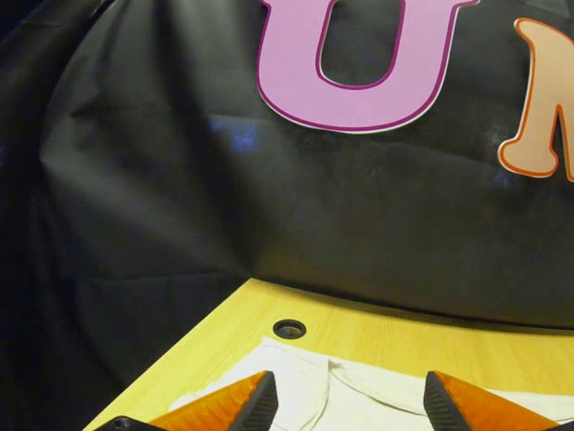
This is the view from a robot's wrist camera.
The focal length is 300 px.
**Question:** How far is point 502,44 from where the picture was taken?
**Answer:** 0.268 m

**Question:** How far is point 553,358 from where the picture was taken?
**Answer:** 0.298 m

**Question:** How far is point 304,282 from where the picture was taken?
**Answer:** 0.529 m

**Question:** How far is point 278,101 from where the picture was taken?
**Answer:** 0.411 m

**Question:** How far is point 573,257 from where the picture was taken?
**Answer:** 0.309 m

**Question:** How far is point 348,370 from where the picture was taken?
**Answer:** 0.340 m

